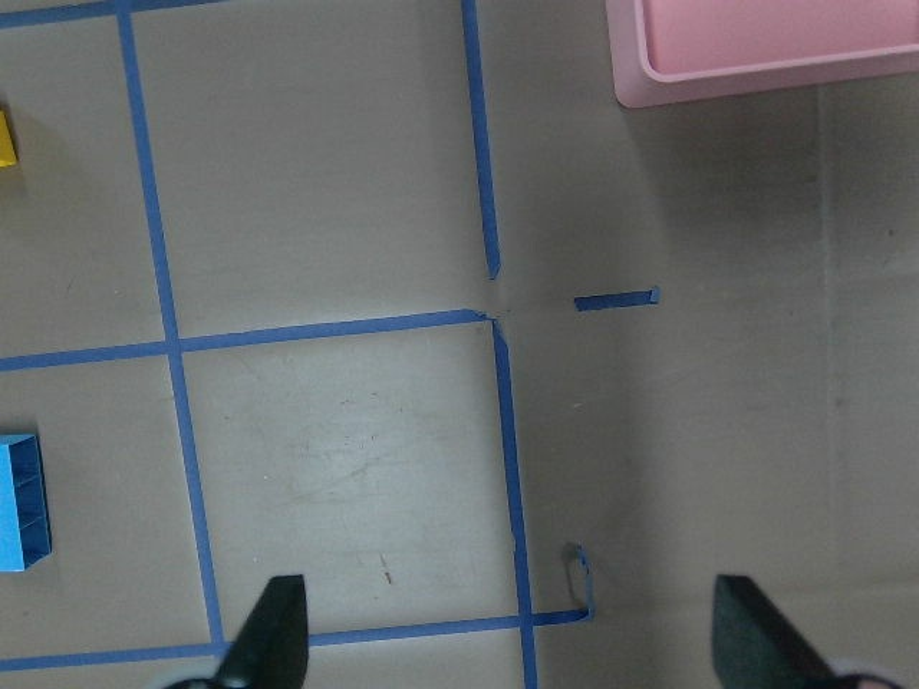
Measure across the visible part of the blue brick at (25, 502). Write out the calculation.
Physical size ≈ 10.0 cm
Edge pixels: (25, 432), (25, 570)
Size in the image = 570 - 432 = 138 px
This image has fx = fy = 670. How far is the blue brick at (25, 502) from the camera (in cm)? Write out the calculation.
Distance = focal length · physical size / size in the image = 670 · 10.0 / 138 = 48.6 cm
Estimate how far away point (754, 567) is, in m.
0.507
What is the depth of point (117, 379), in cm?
49.6
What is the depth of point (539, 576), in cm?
51.0
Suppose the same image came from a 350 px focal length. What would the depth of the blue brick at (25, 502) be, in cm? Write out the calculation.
Distance = focal length · physical size / size in the image = 350 · 10.0 / 138 = 25.4 cm
